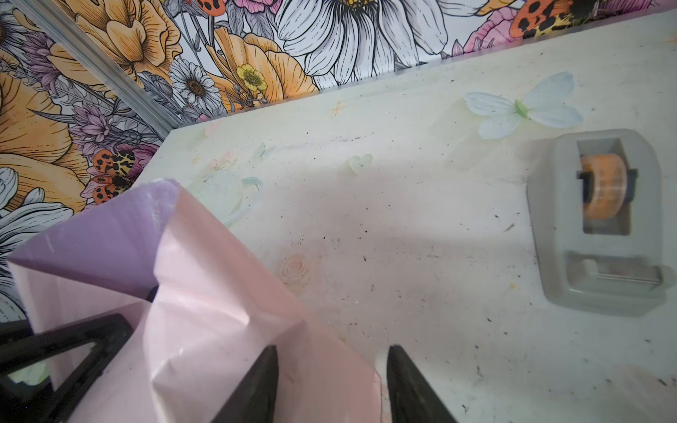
Given the grey tape dispenser located at (600, 226) and the spot at (504, 176), return the one closer to the camera.
That's the grey tape dispenser located at (600, 226).

Given the spot at (225, 23) and the spot at (122, 243), return the one closer to the camera.
That's the spot at (122, 243).

Given the spot at (437, 14) and the spot at (161, 110), return the one closer to the camera.
That's the spot at (437, 14).

Given the spot at (349, 179) and the spot at (117, 101), return the one closer to the camera.
That's the spot at (349, 179).

Give the 3D distance separating the spot at (117, 101) and the grey tape dispenser located at (600, 226). No need to be exact.
Best guess: 90 centimeters.

